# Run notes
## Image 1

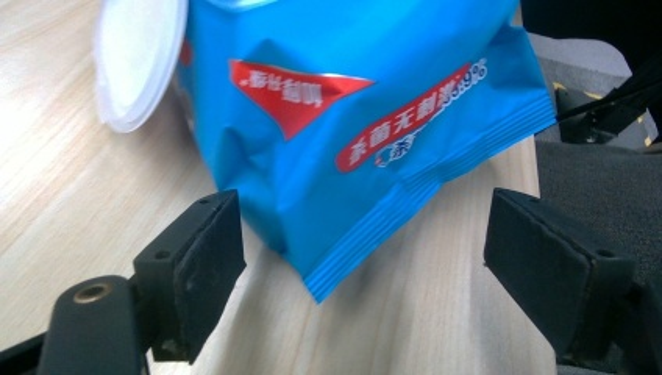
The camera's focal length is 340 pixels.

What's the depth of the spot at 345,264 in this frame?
0.091 meters
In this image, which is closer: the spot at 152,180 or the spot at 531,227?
The spot at 531,227
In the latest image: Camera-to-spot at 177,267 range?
0.064 meters
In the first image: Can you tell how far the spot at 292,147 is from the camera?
0.085 meters
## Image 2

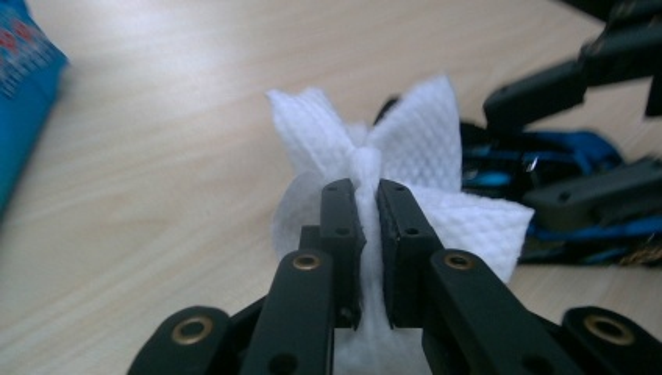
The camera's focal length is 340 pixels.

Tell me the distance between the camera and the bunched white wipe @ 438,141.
0.114 meters
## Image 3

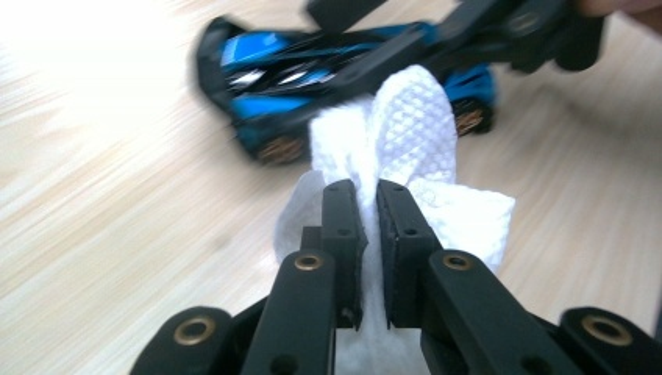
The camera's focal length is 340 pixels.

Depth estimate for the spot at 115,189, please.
0.142 meters
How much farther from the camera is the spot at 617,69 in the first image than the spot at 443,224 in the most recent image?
1.314 meters
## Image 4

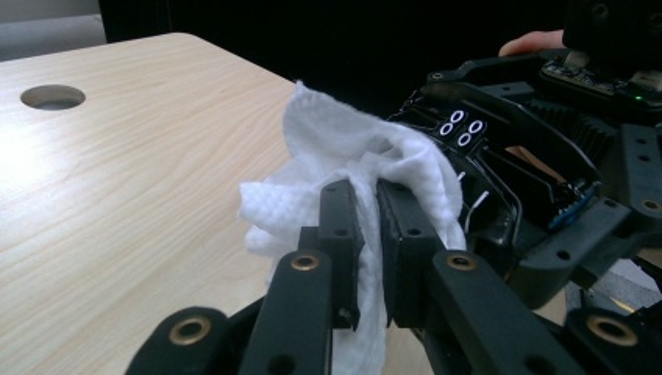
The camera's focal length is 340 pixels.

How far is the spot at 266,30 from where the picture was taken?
0.944 meters
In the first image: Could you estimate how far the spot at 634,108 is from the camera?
1.061 meters
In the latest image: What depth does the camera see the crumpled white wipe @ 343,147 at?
0.105 meters
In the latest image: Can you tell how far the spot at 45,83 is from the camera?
0.343 meters
